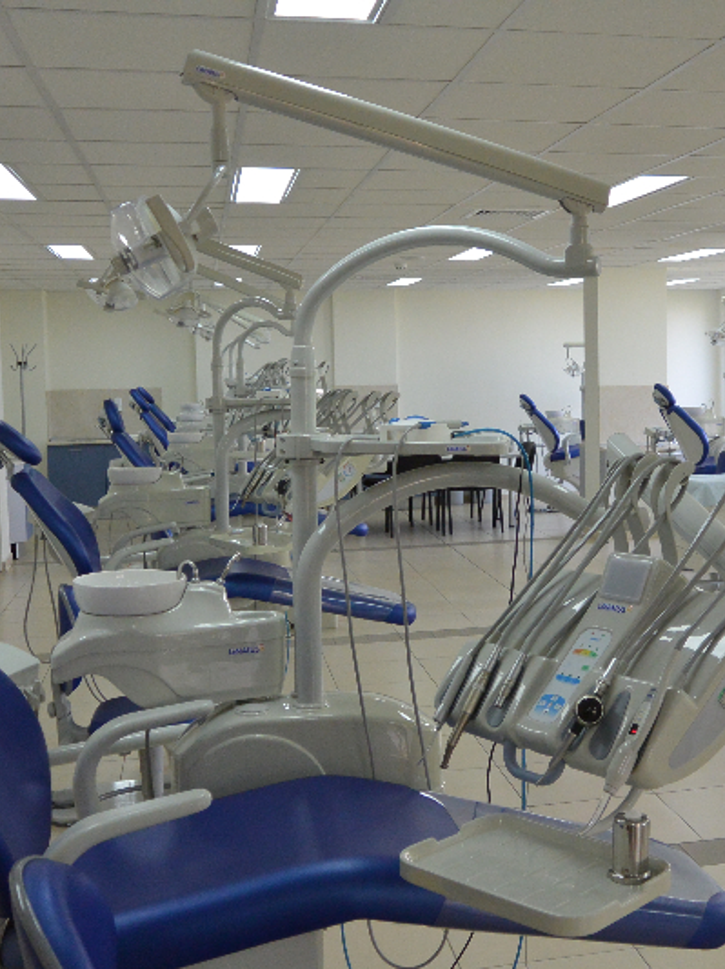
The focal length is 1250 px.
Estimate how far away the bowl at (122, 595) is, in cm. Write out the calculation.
Opposite edges: (72, 584), (187, 584)
Physical size ~ 25.3 cm
Size in the image = 187 - 72 = 115 px
Depth = focal length * physical size / size in the image = 1250 * 25.3 / 115 = 275.0 cm
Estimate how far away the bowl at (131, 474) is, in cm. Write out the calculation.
Opposite edges: (107, 475), (160, 475)
Physical size ~ 24.3 cm
Size in the image = 160 - 107 = 53 px
Depth = focal length * physical size / size in the image = 1250 * 24.3 / 53 = 573.1 cm
